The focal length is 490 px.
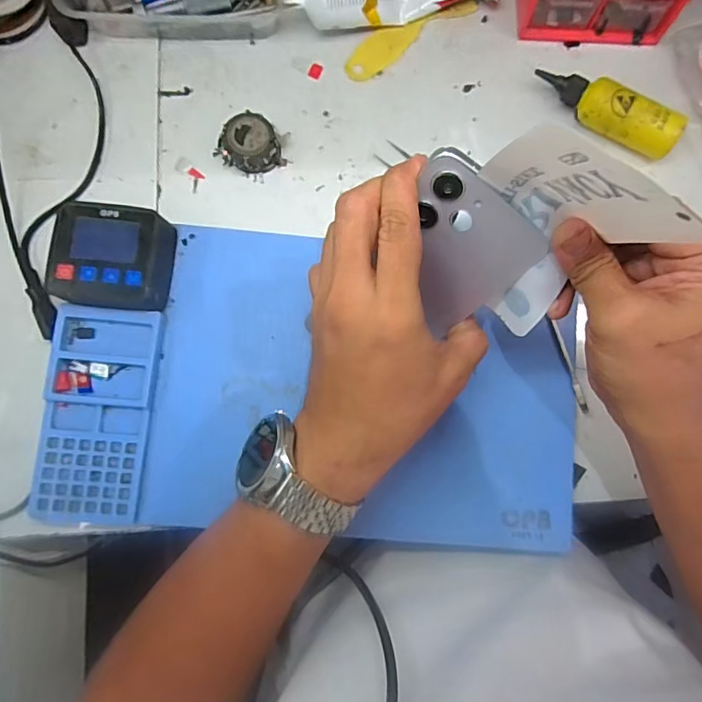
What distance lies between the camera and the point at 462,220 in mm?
248

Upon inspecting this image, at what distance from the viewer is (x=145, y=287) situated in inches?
14.22

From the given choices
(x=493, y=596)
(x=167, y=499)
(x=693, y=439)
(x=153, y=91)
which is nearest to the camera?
(x=693, y=439)

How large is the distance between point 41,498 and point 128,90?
314 mm

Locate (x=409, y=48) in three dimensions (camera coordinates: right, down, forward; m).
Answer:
(0.051, -0.254, 0.413)

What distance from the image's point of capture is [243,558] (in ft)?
0.891

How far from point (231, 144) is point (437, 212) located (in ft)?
0.679

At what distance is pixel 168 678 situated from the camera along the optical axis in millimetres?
272

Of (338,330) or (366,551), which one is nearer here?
(338,330)

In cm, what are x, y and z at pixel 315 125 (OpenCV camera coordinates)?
(-2.6, -18.2, 40.8)

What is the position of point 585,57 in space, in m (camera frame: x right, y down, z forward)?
(0.201, -0.250, 0.398)

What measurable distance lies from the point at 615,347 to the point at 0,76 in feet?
1.634

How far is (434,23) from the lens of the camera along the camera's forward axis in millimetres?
413

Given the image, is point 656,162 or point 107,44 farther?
point 107,44

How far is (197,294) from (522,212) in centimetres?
25.0

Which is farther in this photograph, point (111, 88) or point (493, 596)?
point (111, 88)

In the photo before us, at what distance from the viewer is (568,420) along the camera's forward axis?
1.147 ft

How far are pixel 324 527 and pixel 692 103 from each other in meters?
0.436

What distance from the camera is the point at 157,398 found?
0.378 metres

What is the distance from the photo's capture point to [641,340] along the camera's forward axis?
0.207 meters

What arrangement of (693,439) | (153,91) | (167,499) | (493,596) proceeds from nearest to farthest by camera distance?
(693,439)
(493,596)
(167,499)
(153,91)

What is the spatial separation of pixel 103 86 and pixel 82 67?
22 mm

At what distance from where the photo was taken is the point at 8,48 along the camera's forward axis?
431 millimetres
